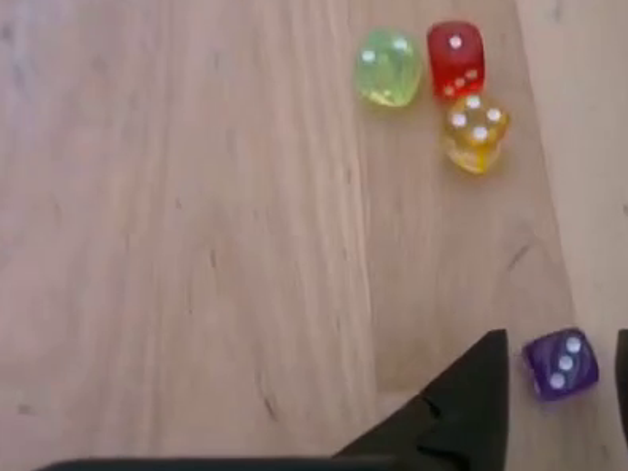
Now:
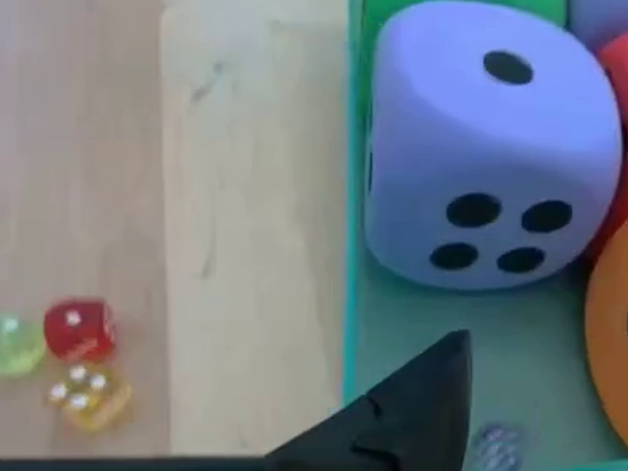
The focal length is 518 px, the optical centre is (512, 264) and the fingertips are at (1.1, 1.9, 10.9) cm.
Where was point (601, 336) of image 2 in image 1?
out of view
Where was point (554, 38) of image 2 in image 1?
out of view
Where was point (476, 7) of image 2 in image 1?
out of view
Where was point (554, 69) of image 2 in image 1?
out of view
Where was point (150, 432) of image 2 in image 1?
[532, 183]
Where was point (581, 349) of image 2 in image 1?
out of view
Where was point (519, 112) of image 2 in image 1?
out of view
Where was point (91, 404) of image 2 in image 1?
[491, 137]
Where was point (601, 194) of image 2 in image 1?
out of view
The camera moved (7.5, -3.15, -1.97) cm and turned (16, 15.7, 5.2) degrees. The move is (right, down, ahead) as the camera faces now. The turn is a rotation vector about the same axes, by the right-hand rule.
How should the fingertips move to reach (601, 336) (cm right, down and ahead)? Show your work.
Match in image 1: out of view, so can't triangulate
Depth: about 19.3 cm
Right of the camera = (x - centre x) * depth / focal length = (601 - 512) * 19.3 / 518 = 3.3 cm
Down from the camera = (y - centre y) * depth / focal length = (336 - 264) * 19.3 / 518 = 2.7 cm
From the fingertips = (right, down, depth) - fingertips = (3.3, 2.7, 19.3) - (1.1, 1.9, 10.9) = (2.2, 0.8, 8.4) cm
Between the fingers? no
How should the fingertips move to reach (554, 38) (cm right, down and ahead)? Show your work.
Match in image 1: out of view, so can't triangulate
Depth: about 18.4 cm
Right of the camera = (x - centre x) * depth / focal length = (554 - 512) * 18.4 / 518 = 1.5 cm
Down from the camera = (y - centre y) * depth / focal length = (38 - 264) * 18.4 / 518 = -8.0 cm
From the fingertips = (right, down, depth) - fingertips = (1.5, -8.0, 18.4) - (1.1, 1.9, 10.9) = (0.4, -9.9, 7.5) cm
Between the fingers? no
